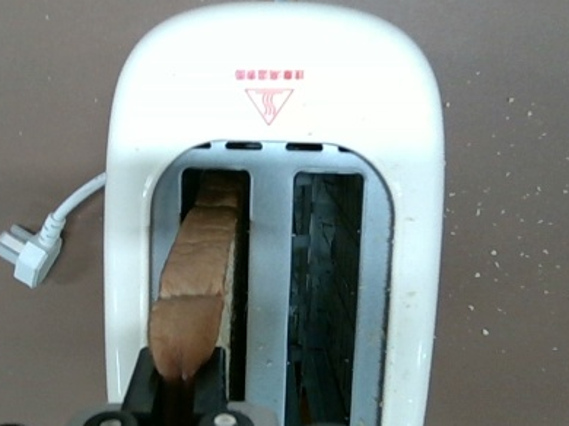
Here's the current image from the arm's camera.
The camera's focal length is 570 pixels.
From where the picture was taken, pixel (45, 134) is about 35.1 cm away.
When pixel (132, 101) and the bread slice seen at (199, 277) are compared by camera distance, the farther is pixel (132, 101).
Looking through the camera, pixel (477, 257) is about 38.4 cm away.
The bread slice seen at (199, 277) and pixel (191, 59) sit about 7.7 cm from each other.
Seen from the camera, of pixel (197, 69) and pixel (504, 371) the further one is pixel (504, 371).
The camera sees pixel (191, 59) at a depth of 19.3 cm.
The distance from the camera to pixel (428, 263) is 21.5 cm.
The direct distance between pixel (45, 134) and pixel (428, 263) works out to 25.7 cm.
